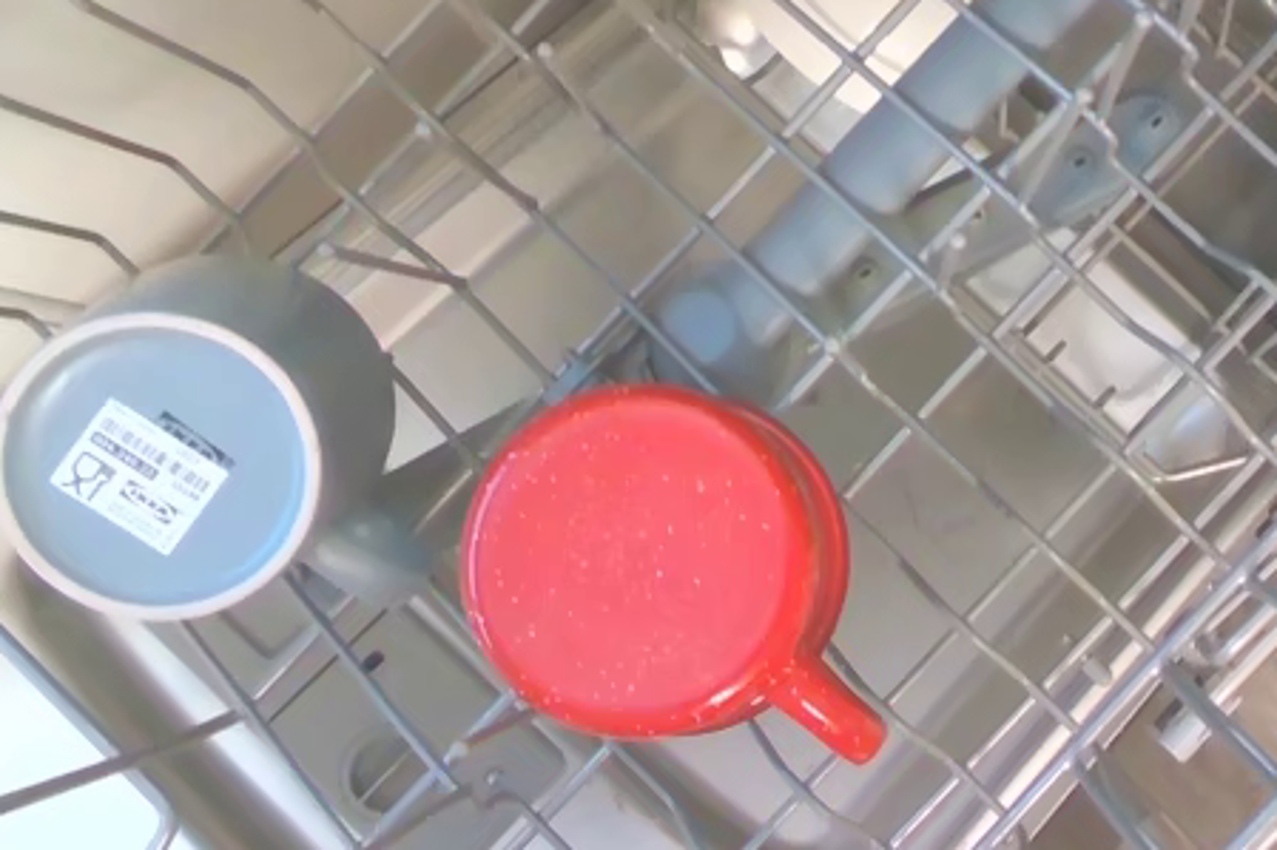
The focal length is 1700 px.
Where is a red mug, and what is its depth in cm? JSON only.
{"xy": [658, 564], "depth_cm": 37.7}
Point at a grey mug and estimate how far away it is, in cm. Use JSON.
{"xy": [177, 436], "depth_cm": 41.1}
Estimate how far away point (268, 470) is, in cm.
41.3
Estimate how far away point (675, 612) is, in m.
0.375
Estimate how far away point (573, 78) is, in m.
0.840
